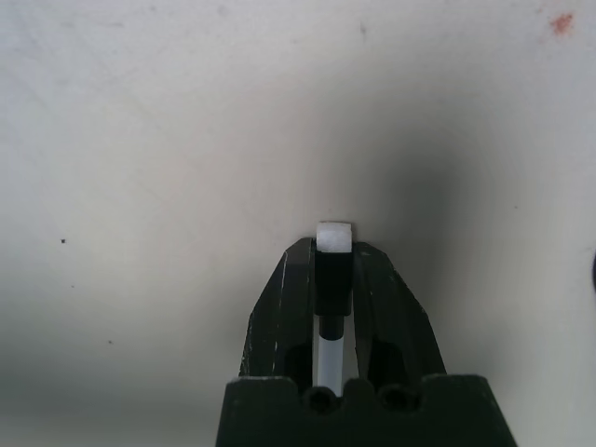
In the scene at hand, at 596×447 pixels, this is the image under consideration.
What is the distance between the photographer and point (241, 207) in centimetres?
11.7

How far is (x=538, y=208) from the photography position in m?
0.118

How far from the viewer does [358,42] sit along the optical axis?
0.100m

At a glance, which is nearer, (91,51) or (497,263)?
(91,51)

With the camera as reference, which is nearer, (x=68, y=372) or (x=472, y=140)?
(x=472, y=140)

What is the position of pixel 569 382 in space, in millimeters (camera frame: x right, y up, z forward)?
(109, -63, 145)

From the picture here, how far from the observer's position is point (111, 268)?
12.4cm

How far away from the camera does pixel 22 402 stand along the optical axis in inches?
5.72

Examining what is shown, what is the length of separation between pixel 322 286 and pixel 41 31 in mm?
106

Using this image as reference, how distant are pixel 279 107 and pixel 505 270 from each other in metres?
0.093

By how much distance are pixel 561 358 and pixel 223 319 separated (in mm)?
129

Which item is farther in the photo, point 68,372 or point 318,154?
point 68,372

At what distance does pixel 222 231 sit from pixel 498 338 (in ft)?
0.358

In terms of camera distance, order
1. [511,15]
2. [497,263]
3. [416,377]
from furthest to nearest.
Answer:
[497,263]
[511,15]
[416,377]

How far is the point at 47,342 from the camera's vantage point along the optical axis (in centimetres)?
13.5

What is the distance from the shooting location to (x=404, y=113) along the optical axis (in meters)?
0.106

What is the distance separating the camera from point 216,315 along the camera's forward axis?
13.1 cm

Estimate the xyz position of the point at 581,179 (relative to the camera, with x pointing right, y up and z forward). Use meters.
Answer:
(0.090, 0.014, 0.114)

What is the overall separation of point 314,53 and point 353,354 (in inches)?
4.03

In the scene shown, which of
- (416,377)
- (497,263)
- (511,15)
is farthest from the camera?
(497,263)

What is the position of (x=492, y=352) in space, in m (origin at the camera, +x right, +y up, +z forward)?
(0.075, -0.049, 0.139)

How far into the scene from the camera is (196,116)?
0.106m

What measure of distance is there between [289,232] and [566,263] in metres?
0.096
